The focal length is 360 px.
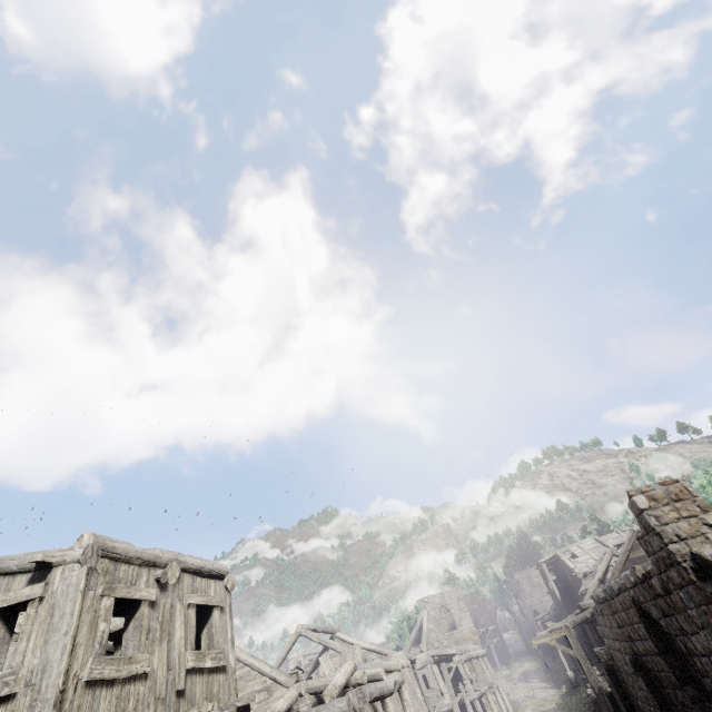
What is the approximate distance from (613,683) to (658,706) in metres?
5.32

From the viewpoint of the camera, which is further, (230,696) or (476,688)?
(476,688)

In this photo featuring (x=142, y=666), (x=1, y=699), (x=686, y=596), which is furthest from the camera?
(x=686, y=596)

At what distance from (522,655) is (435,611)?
2702cm

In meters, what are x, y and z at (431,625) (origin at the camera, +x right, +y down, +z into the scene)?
(7.11, 25.55, 33.72)

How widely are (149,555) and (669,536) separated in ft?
37.9

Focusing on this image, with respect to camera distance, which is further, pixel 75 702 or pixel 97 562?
pixel 97 562

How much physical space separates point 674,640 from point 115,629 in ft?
51.2

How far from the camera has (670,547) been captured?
7.76 metres

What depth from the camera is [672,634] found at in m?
9.73

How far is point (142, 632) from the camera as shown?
7109 millimetres

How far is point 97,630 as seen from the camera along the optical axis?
638 cm

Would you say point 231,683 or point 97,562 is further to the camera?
point 231,683

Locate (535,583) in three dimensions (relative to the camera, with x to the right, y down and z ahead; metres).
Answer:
(32.77, 41.50, 64.94)

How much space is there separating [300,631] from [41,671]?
21.7m

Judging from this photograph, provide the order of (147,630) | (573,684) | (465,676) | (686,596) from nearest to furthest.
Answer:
(147,630) < (686,596) < (465,676) < (573,684)

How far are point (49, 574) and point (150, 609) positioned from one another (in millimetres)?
2080

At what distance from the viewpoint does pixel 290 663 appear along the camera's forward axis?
45.1 metres

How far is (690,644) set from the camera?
9.04 metres

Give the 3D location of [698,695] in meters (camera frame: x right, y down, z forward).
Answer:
(9.76, 9.70, 10.16)

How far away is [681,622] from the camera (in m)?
9.03

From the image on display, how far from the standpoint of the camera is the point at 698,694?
1016 centimetres

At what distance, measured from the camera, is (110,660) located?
630cm
